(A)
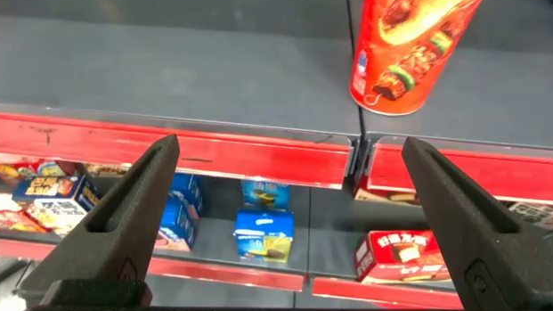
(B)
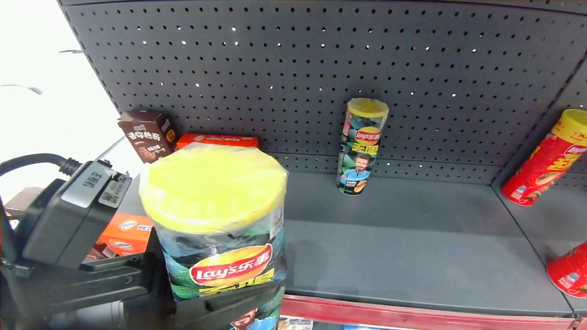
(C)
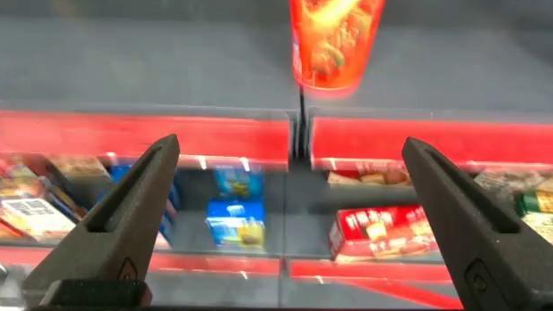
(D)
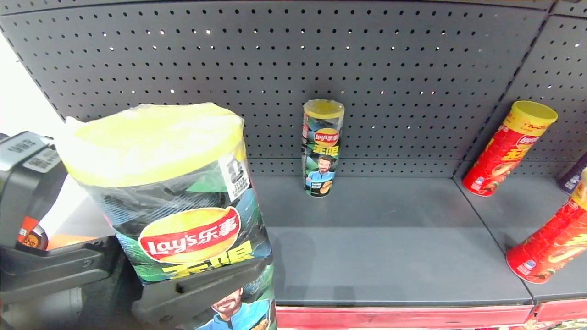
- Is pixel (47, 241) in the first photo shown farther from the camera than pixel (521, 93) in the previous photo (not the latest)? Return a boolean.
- true
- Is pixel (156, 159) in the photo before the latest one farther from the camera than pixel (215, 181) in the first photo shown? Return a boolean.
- false
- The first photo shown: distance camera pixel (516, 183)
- 23.2 cm
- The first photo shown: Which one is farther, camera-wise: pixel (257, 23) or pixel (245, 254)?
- pixel (245, 254)
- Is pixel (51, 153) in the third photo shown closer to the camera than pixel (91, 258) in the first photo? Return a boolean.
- false
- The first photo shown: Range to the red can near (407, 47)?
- 19.7 cm
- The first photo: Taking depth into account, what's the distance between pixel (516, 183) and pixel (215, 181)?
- 53.8 cm
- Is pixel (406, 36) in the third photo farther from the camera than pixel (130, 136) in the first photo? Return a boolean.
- true
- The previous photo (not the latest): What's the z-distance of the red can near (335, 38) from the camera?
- 21.8 cm
